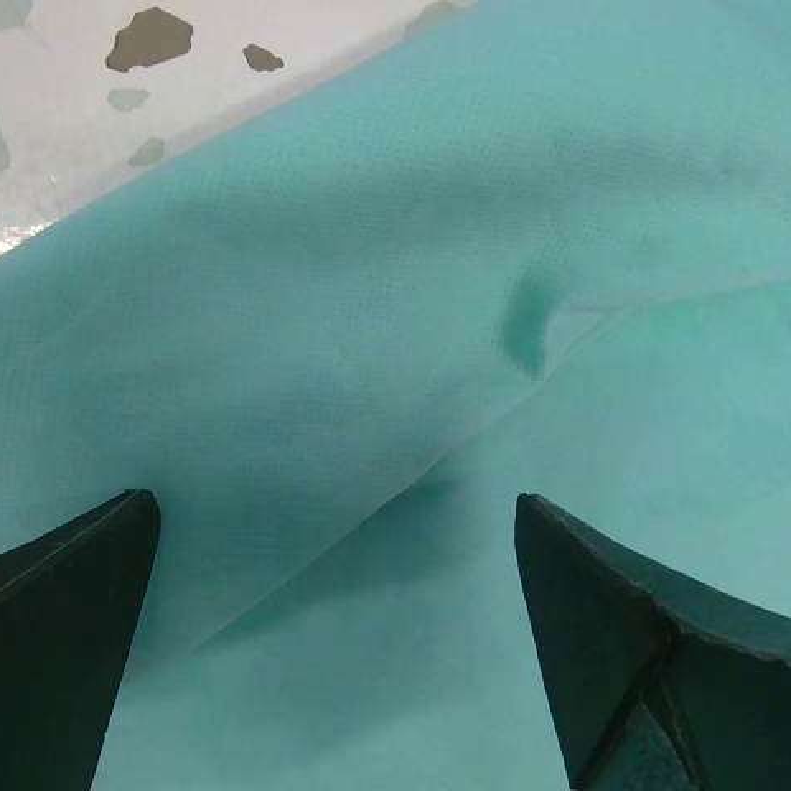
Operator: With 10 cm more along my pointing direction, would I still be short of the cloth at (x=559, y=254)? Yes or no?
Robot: no
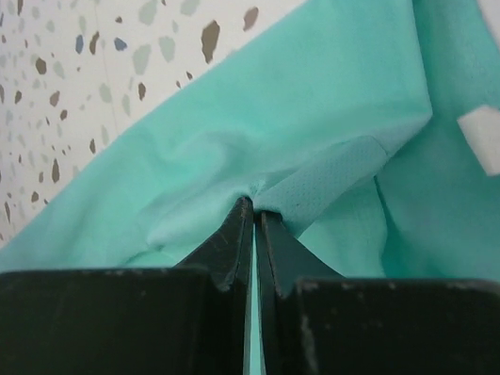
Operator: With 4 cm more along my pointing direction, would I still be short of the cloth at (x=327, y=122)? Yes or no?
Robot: yes
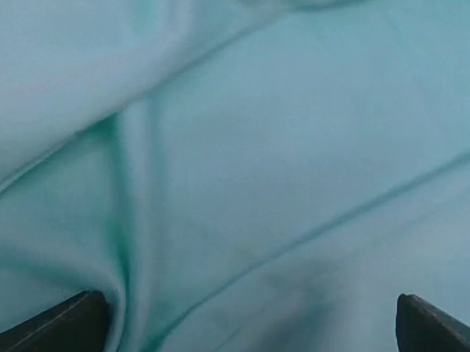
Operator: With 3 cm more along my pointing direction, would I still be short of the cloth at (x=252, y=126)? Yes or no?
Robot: yes
